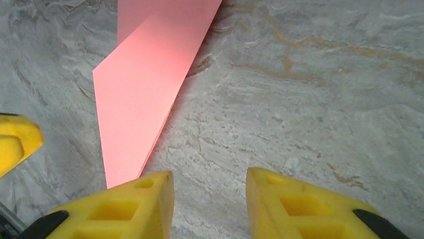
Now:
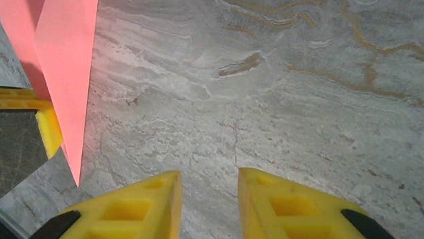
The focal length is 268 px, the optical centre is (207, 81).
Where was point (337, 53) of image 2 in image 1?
[264, 49]
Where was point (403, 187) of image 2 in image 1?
[320, 155]
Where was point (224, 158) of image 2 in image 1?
[191, 148]
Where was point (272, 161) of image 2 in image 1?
[226, 146]
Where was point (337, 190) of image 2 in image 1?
[274, 165]
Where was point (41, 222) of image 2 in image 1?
hidden
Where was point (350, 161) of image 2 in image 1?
[281, 138]
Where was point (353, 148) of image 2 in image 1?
[282, 127]
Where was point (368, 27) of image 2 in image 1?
[282, 27]
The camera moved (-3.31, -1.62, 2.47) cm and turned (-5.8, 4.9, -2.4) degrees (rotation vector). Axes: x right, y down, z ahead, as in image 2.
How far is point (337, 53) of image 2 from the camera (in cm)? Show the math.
Same point in image 1: (264, 49)
Lens distortion: small
Without the rotation = (264, 49) rotated by (5.8, -4.9, 2.4) degrees = (243, 24)
Disparity in x = 243 - 337 = -94 px
Pixels from centre = 243 - 207 = 36 px
Depth = (focal length × move right - pixels from centre × move ahead) / disparity = (268 × (-3.31) - 36 × 2.47) / (-94) = (-887.08 - 88.92) / (-94) = -976 / (-94) = 10.4 cm
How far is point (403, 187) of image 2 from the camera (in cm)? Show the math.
Same point in image 1: (320, 155)
Lens distortion: small
Without the rotation = (320, 155) rotated by (5.8, -4.9, 2.4) degrees = (289, 129)
Disparity in x = 289 - 403 = -114 px
Pixels from centre = 289 - 207 = 82 px
Depth = (focal length × move right - pixels from centre × move ahead) / disparity = (268 × (-3.31) - 82 × 2.47) / (-114) = (-887.08 - 202.54) / (-114) = -1089.62 / (-114) = 9.6 cm
